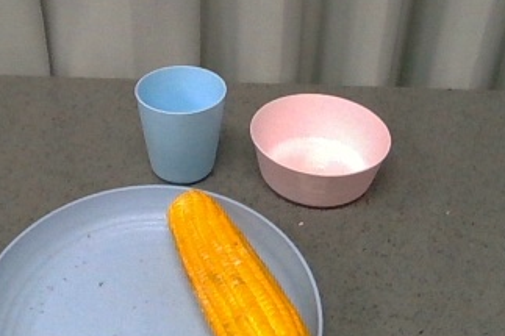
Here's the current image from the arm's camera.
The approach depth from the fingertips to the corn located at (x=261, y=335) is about 163 millimetres.
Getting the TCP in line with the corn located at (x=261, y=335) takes 34 millimetres right and 235 millimetres down.
